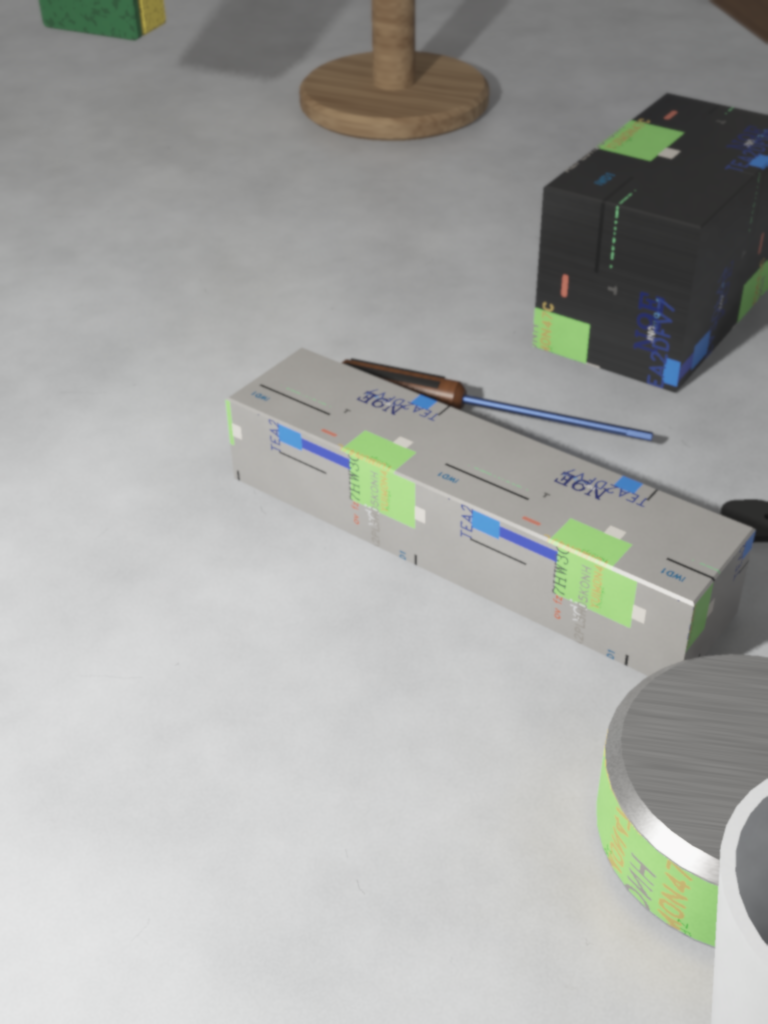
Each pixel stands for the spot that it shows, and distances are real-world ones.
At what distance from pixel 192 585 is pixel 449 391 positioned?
14.0 centimetres

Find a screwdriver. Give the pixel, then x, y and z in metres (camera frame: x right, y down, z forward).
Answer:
(460,397), at (0.031, -0.047, 0.530)

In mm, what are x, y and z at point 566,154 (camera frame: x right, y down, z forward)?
(105, -205, 738)

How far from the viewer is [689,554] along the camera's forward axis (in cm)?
40.9

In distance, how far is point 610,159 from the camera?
54.8 cm

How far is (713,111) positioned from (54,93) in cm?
43.7

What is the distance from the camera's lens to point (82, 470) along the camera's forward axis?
51.2 cm

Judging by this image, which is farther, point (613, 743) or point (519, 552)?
point (519, 552)

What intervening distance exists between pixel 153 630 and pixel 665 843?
0.631 feet

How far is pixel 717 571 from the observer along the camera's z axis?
40.3 centimetres

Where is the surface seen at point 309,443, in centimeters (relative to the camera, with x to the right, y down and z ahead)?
(-2.7, -2.5, 46.5)

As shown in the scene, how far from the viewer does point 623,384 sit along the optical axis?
55.4 centimetres

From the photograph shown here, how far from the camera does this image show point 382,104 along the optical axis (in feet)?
2.503

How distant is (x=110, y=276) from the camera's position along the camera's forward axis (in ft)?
2.082

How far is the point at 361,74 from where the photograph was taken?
2.627ft

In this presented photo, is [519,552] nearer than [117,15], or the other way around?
[519,552]

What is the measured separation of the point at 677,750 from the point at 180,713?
6.19 inches

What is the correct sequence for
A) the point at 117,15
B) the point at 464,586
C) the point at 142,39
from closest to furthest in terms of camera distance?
the point at 464,586 → the point at 117,15 → the point at 142,39
